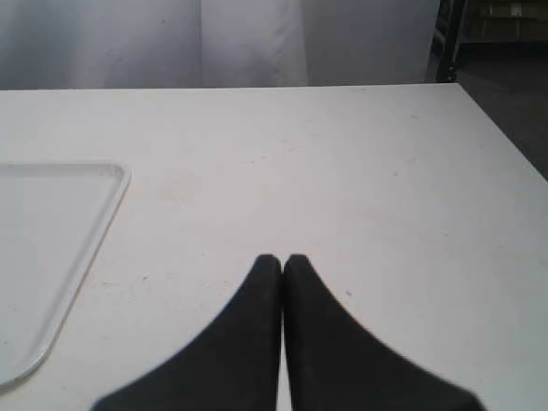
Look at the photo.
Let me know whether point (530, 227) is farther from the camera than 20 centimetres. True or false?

true

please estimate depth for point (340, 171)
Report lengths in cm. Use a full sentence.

From the lens, point (340, 171) is about 50.5 centimetres away.

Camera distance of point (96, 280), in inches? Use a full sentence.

The range from the camera to point (96, 280) is 14.5 inches.

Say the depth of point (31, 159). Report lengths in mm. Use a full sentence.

From the viewpoint of this photo, point (31, 159) is 518 millimetres away.

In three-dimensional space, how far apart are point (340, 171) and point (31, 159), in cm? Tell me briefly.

Straight-line distance, point (340, 171) to point (31, 159): 34.7 centimetres.

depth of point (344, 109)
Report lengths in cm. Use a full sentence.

Seen from the camera, point (344, 109) lies at a depth of 63.7 centimetres.

